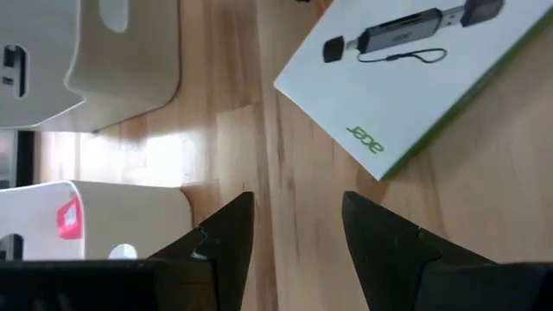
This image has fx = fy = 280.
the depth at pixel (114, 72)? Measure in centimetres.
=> Approx. 19.1 cm.
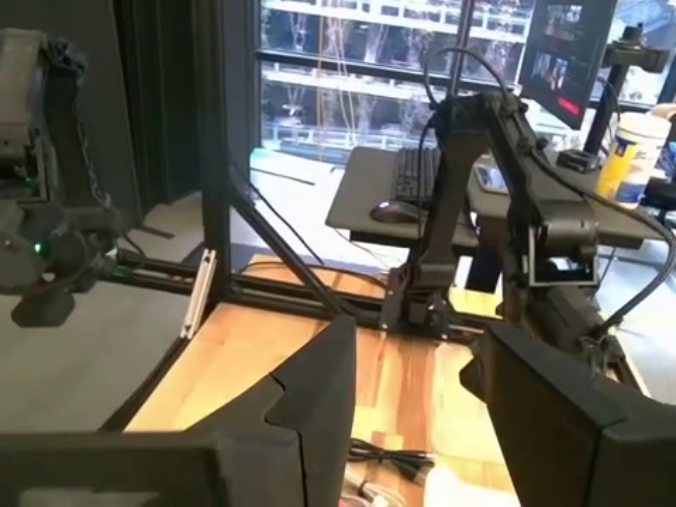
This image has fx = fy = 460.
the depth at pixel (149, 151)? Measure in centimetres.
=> Approx. 300.9 cm.
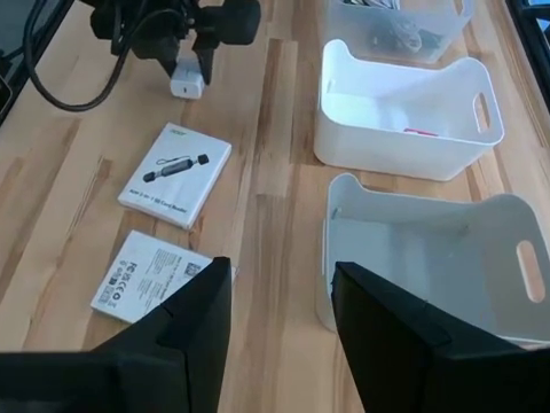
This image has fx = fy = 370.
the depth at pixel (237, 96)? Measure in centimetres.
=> Approx. 49.4 cm.
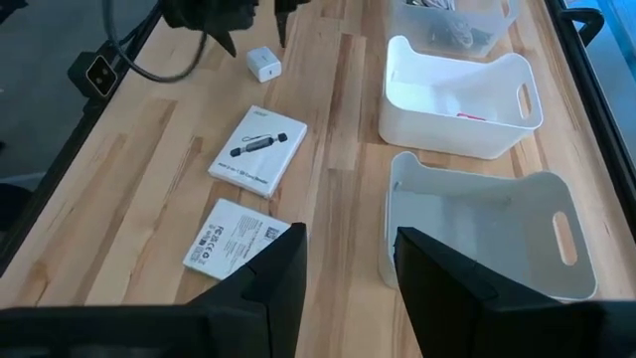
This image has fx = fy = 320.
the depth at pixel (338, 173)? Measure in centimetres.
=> Approx. 42.0 cm.
